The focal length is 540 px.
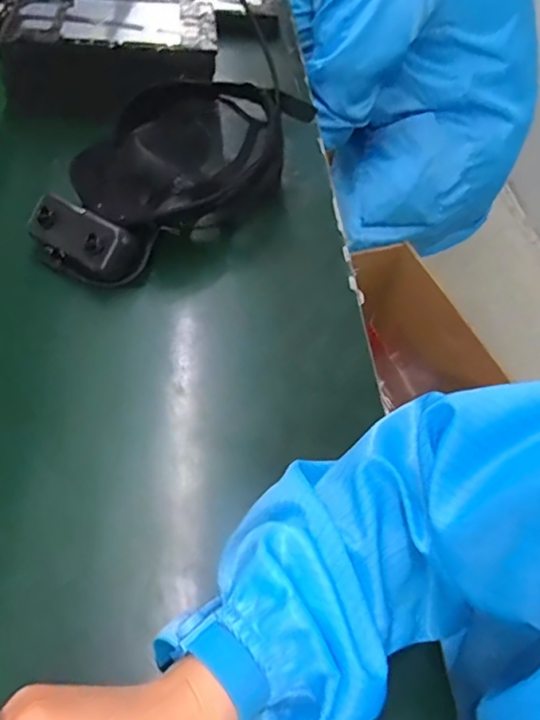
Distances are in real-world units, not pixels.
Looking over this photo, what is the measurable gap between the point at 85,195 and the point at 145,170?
72 mm

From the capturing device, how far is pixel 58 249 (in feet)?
1.61

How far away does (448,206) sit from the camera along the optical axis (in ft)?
3.01

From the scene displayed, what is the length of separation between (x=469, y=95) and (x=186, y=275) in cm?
59.1

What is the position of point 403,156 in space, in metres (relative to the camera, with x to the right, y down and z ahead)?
(0.218, -0.333, 0.877)

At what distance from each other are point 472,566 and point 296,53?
80.7 cm

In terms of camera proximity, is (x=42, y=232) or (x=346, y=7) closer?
(x=42, y=232)

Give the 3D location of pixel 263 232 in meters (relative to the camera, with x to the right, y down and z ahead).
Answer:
(-0.007, -0.134, 0.562)

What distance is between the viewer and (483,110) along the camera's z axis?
848mm

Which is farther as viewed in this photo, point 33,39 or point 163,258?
point 33,39

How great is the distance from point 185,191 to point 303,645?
17.63 inches

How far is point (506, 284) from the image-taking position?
4.515 ft

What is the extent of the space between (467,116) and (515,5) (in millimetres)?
214

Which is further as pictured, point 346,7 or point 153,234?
point 346,7

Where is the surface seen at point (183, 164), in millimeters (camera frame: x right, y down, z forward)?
(-96, -216, 593)

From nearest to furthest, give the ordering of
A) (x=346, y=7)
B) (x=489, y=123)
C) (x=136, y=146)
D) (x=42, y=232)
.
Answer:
(x=42, y=232) < (x=136, y=146) < (x=346, y=7) < (x=489, y=123)

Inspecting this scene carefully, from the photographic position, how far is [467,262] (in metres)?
1.39

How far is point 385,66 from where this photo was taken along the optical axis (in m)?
0.79

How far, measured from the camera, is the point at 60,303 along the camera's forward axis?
1.622 feet

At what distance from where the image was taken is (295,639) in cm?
26.7

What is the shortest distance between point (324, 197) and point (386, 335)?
0.41 metres

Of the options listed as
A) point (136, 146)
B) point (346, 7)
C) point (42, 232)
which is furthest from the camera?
point (346, 7)

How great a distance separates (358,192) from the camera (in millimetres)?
912
